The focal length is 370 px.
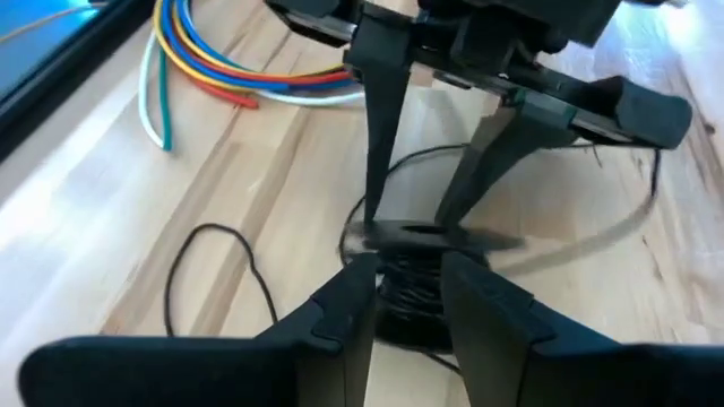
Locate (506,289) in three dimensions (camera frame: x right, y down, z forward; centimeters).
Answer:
(2.9, 1.7, 7.5)

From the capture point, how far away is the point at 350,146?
232 millimetres

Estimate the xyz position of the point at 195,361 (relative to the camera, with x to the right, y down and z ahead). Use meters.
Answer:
(-0.016, 0.015, 0.035)

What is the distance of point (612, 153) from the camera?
21.4cm

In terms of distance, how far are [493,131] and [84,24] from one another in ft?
1.126

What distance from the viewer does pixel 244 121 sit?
0.251 m

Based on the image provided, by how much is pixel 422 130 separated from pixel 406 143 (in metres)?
0.015

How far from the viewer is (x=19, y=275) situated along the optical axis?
0.194m

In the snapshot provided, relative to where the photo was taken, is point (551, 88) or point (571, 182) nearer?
point (551, 88)

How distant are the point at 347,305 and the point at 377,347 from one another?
4.07 inches

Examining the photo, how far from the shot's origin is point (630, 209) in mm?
192

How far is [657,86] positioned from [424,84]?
0.510 ft

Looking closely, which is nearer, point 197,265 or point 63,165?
point 197,265

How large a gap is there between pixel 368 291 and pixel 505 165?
0.369 ft

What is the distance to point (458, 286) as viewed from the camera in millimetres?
82

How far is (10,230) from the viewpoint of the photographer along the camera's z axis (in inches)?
8.34

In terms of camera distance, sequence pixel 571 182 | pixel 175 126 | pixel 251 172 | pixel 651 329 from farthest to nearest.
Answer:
pixel 175 126 → pixel 251 172 → pixel 571 182 → pixel 651 329

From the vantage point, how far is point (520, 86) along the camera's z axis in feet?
0.524

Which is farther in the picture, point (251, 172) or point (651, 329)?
point (251, 172)

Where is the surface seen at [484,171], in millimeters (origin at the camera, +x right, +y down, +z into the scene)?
(55, -16, 167)

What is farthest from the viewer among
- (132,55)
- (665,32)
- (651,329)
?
(132,55)

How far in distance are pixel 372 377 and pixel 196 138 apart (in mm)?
189

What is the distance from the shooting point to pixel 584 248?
7.18 inches
